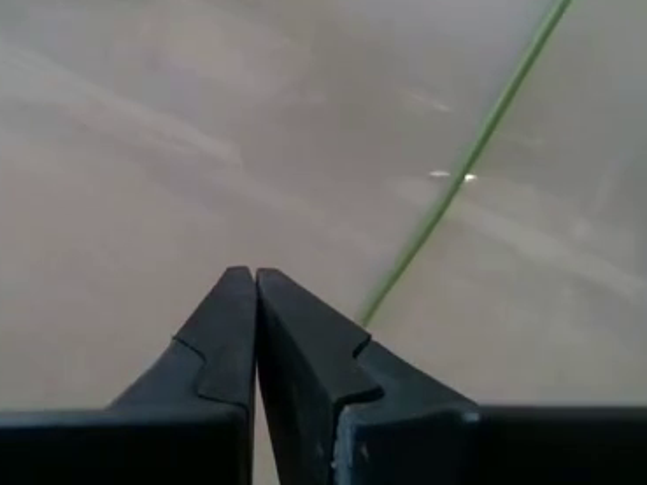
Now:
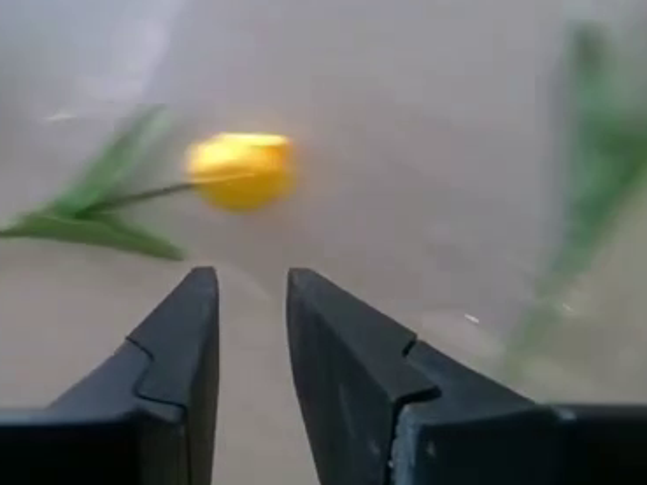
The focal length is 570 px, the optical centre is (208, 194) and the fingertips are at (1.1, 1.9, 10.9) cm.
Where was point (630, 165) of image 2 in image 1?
out of view
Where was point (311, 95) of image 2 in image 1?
out of view
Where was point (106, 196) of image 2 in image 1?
out of view
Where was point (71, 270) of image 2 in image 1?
[33, 5]
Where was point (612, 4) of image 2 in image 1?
out of view
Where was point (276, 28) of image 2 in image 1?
out of view
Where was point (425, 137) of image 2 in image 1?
out of view
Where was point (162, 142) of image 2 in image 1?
out of view
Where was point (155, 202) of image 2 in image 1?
out of view
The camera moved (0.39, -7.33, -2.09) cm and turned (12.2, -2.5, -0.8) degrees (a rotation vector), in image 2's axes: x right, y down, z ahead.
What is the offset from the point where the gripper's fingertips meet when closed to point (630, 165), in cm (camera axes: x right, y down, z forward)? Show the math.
Match in image 1: out of view, so can't triangulate
Estimated depth ≈ 22.8 cm
Right of the camera ≈ 17.1 cm
Down from the camera ≈ -1.2 cm
From the fingertips = (right, down, depth) − fingertips = (17.1, -1.2, 22.8) − (1.1, 1.9, 10.9) = (16.0, -3.1, 11.9) cm
Between the fingers? no
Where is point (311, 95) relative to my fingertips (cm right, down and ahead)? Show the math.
Match in image 1: out of view, so can't triangulate
Estimated depth ≈ 27.1 cm
Right of the camera = (x − centre x) × depth / focal length = (311 − 208) × 27.1 / 570 = 4.9 cm
Down from the camera = (y − centre y) × depth / focal length = (95 − 194) × 27.1 / 570 = -4.7 cm
From the fingertips = (right, down, depth) − fingertips = (4.9, -4.7, 27.1) − (1.1, 1.9, 10.9) = (3.8, -6.6, 16.2) cm
Between the fingers? no
